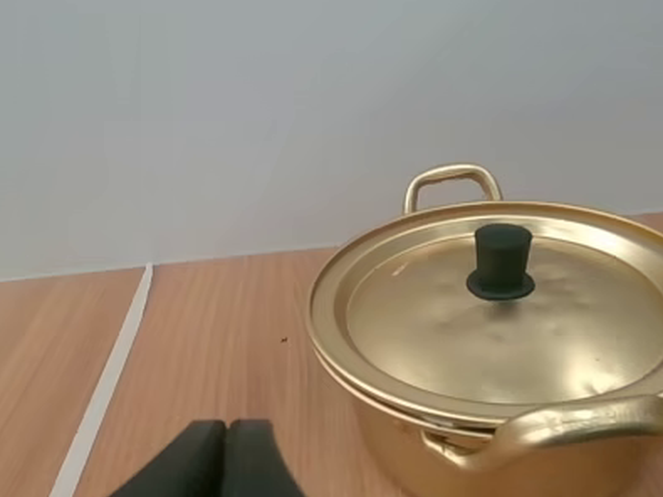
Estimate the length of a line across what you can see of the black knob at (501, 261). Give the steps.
True size ≈ 3.1 cm
Edges: (501, 224), (501, 299)
Size in the image = 299 - 224 = 75 px
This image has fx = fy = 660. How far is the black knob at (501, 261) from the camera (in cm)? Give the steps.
Depth = focal length · true size / size in the image = 660 · 3.1 / 75 = 27.3 cm
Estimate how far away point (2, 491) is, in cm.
32.1
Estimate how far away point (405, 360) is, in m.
0.255
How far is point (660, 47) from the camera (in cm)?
41.9
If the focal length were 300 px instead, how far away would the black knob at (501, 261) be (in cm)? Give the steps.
Depth = focal length · true size / size in the image = 300 · 3.1 / 75 = 12.4 cm
